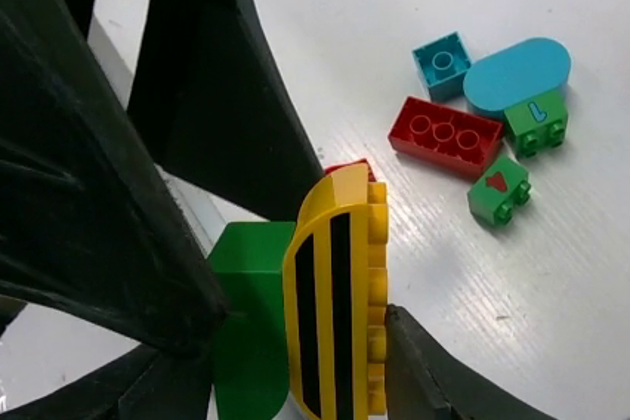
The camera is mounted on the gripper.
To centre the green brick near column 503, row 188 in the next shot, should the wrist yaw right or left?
Right
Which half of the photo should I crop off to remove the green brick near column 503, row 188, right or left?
Right
